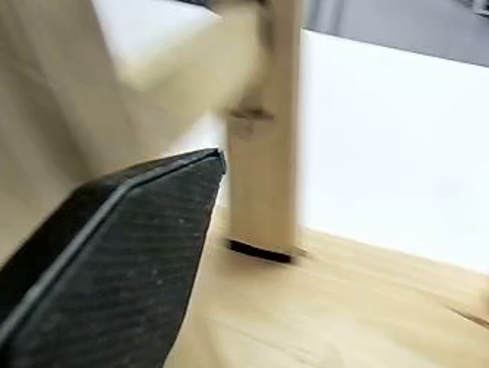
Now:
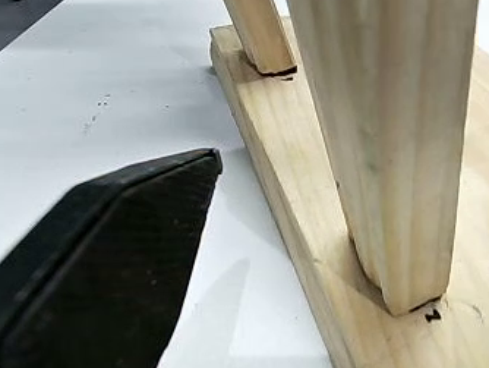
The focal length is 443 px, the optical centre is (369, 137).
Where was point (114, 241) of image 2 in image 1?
on the gripper
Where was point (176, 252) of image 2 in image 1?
on the gripper
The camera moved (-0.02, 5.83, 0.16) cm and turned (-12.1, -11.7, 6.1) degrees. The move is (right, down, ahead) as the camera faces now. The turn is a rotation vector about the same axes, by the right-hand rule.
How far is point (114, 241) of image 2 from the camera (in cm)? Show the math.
Same point in image 1: it moves with the camera, so can't triangulate
Depth ≈ 6.5 cm
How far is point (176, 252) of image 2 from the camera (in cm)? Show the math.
Same point in image 1: it moves with the camera, so can't triangulate
Depth ≈ 8.2 cm
